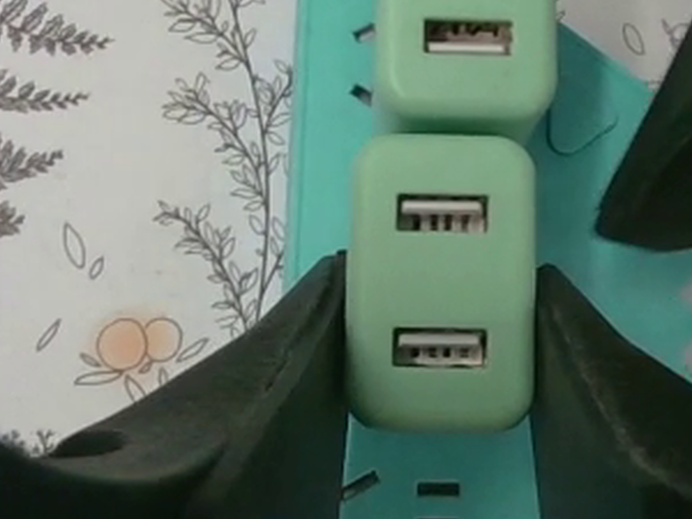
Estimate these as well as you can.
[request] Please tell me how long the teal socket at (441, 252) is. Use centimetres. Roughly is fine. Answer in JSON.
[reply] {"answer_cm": 4}
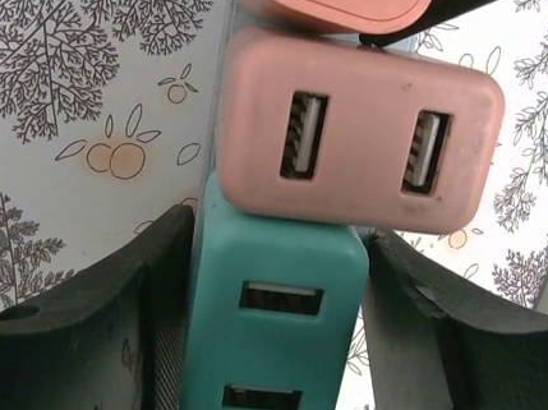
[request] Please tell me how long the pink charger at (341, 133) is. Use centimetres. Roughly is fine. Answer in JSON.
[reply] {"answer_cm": 4}
